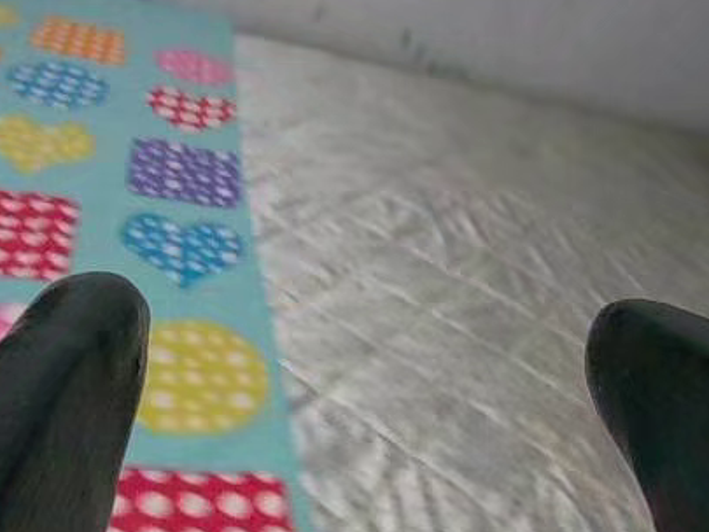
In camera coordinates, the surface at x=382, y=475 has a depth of 55.7 cm.
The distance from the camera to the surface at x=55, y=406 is 6.7 cm.
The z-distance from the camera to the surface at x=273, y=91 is 111.8 cm.
